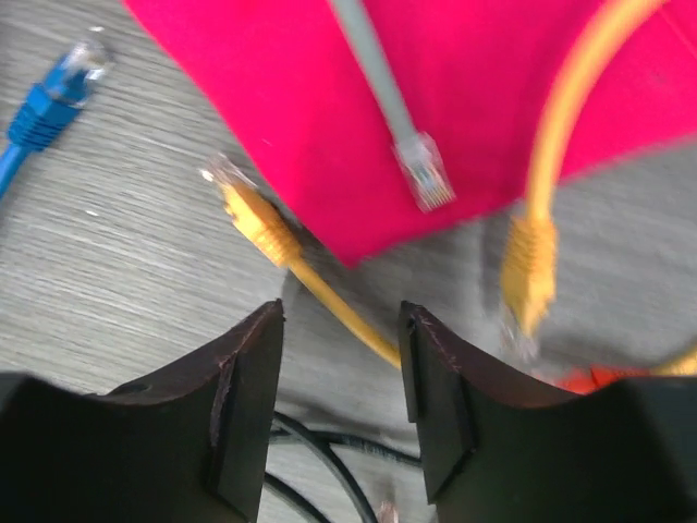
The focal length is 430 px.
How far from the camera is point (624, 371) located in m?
0.152

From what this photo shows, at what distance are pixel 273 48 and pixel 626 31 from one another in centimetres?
9.8

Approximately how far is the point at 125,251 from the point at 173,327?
35 millimetres

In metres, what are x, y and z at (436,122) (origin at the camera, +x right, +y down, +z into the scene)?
(0.026, -0.042, 0.128)

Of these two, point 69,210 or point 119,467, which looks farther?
point 69,210

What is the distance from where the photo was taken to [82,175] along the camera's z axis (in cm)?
15.8

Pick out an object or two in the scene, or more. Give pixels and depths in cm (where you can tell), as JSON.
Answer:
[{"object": "blue plug", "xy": [54, 99], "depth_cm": 14.0}, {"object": "yellow cable", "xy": [349, 324]}, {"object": "grey plug", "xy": [423, 175], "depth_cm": 13.1}]

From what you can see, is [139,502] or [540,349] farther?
[540,349]

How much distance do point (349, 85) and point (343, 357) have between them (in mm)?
96

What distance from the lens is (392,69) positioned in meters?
0.124

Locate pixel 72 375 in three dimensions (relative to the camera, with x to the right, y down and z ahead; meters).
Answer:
(-0.117, 0.048, 0.178)

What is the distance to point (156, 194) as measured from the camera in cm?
15.6

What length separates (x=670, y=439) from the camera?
0.031m

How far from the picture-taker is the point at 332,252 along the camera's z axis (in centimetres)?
14.8

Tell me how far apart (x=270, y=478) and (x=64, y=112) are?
0.157 m

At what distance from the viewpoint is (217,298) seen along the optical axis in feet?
0.535

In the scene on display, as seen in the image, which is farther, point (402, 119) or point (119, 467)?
point (402, 119)

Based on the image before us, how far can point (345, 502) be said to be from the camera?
0.177 meters
